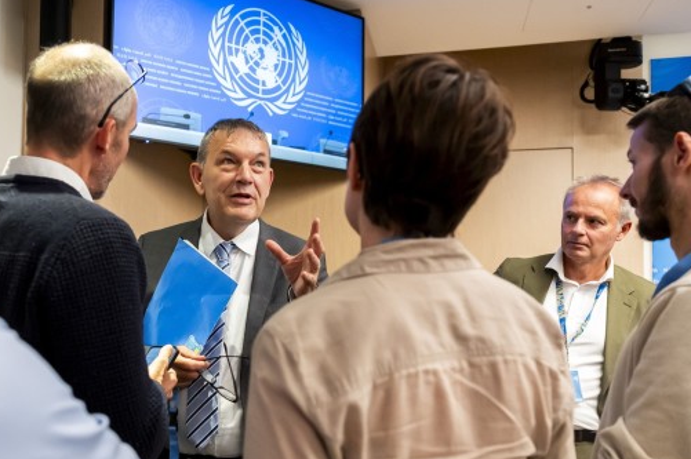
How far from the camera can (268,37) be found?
3.67m

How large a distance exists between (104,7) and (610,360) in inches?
99.6

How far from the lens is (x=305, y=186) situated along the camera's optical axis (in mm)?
4340

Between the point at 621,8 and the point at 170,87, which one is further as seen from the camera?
the point at 621,8

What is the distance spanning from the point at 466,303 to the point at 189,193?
9.63ft

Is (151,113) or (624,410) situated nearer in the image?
(624,410)

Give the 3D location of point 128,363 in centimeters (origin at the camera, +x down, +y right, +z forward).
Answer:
(22, -36, 117)

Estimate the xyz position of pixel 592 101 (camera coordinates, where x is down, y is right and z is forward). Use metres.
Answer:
(-0.89, 1.71, 5.18)

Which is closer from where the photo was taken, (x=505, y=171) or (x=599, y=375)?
(x=599, y=375)

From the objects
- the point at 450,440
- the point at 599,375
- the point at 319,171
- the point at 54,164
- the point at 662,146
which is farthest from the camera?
the point at 319,171

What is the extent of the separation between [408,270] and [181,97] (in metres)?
2.47

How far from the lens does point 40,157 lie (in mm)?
1334

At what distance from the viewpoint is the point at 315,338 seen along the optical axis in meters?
0.94

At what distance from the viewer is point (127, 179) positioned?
3.32 m

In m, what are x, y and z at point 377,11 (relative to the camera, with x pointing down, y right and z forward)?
(-1.28, 0.18, 4.29)

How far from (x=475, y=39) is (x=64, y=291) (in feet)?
13.6

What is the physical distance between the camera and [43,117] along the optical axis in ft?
4.41

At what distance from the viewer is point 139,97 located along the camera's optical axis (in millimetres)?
3072

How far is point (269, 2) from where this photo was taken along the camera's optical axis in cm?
371

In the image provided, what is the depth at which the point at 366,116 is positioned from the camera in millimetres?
1054

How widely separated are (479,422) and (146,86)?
2.51 m

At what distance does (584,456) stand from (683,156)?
1.47 metres

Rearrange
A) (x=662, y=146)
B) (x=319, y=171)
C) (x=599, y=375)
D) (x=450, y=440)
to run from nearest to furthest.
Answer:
(x=450, y=440), (x=662, y=146), (x=599, y=375), (x=319, y=171)
